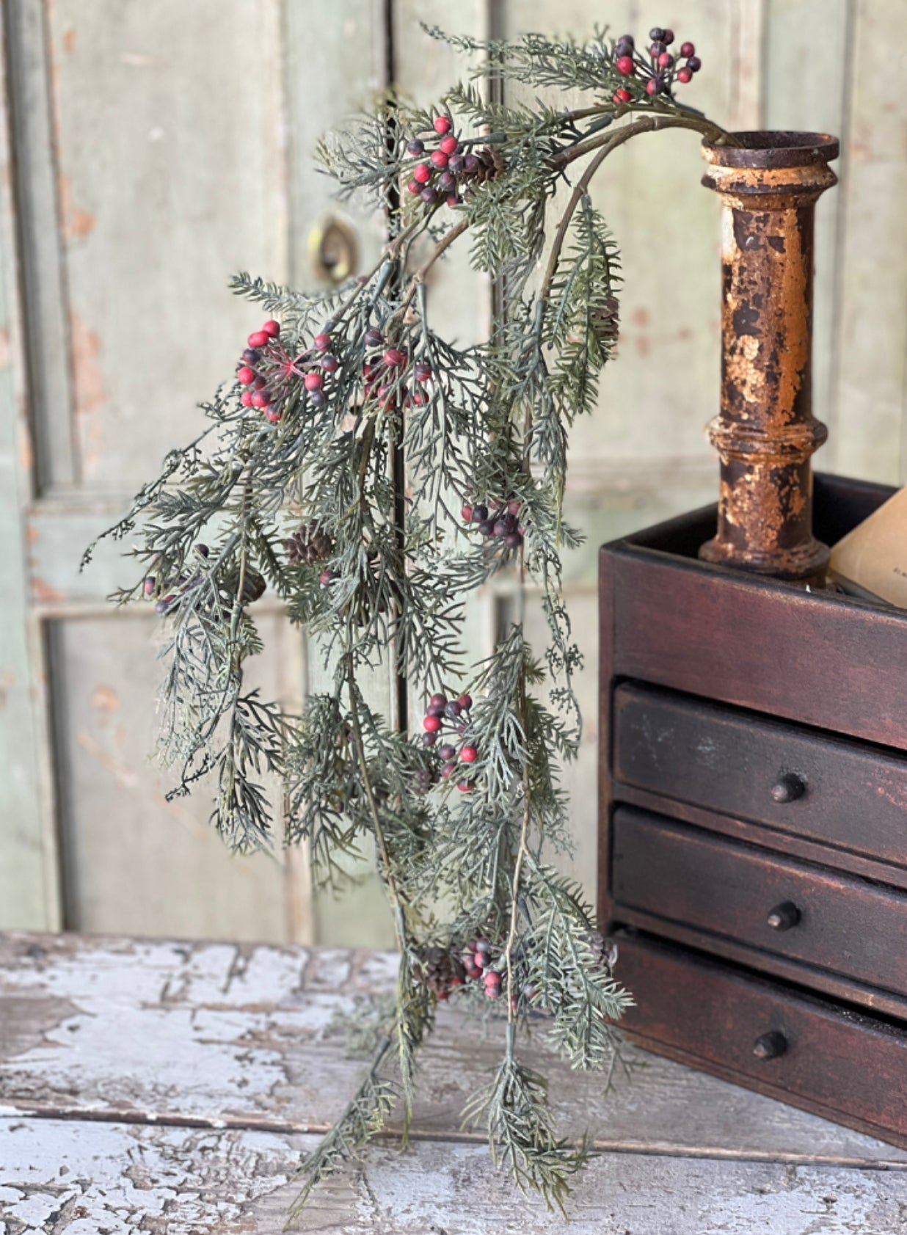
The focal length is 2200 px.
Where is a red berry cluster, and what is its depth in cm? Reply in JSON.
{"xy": [283, 370], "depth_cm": 106.3}
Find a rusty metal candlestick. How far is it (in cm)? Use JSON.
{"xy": [766, 351], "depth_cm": 113.0}
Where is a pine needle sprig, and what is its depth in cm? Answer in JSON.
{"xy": [403, 558], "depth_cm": 111.7}
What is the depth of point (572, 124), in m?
1.10
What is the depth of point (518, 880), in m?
1.10
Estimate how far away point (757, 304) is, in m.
1.12
